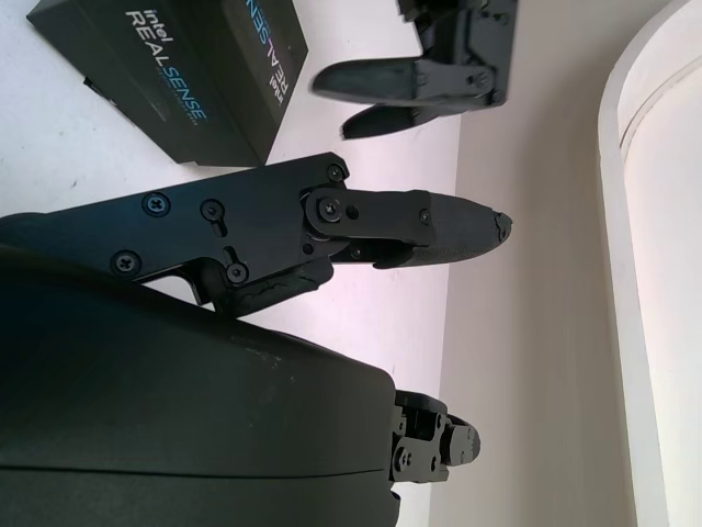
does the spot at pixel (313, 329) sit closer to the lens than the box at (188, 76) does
No
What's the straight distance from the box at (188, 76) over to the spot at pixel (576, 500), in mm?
699 mm
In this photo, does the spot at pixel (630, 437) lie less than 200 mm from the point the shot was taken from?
No
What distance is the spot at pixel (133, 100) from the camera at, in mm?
203 mm
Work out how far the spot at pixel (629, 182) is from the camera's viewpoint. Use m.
0.783 m
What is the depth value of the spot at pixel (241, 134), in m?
0.212 m
